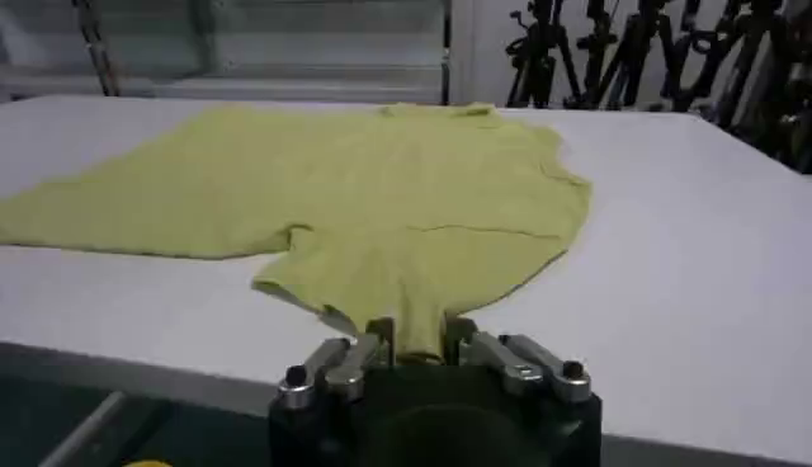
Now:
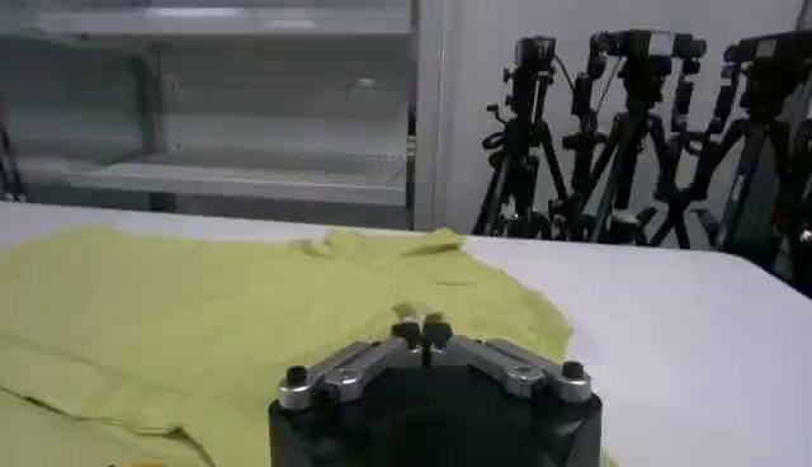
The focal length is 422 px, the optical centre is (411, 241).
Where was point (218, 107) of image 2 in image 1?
[264, 24]
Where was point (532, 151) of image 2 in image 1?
[550, 52]
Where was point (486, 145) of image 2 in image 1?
[509, 51]
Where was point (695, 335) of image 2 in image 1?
[636, 151]
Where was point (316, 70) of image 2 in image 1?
out of view
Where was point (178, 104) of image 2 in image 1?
[229, 23]
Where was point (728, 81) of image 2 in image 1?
out of view
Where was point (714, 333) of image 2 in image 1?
[649, 149]
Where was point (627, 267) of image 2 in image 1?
[605, 122]
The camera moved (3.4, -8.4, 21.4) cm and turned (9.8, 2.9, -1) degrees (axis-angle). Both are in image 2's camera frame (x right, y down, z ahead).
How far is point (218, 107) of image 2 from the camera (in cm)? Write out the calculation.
In image 1: (264, 24)
Lens distortion: small
With the camera's turn undone = (264, 24) rotated by (-9.8, -2.9, 1) degrees = (254, 103)
Parallax in x = 254 - 218 = 36 px
Pixels from centre = 254 - 411 = -157 px
Depth = (focal length * move right - pixels from centre * move ahead) / parallax = (422 * 3.4 - (-157) * 21.4) / 36 = (1434.8 - (-3359.8)) / 36 = 4794.6 / 36 = 133.2 cm
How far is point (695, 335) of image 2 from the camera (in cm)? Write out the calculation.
In image 1: (636, 151)
Lens distortion: small
With the camera's turn undone = (636, 151) rotated by (-9.8, -2.9, 1) degrees = (606, 229)
Parallax in y = 229 - 335 = -106 px
Pixels from centre = 229 - 241 = -12 px
Depth = (focal length * move down - pixels from centre * move ahead) / parallax = (422 * (-8.4) - (-12) * 21.4) / (-106) = (-3544.8 - (-256.8)) / (-106) = -3288 / (-106) = 31.0 cm
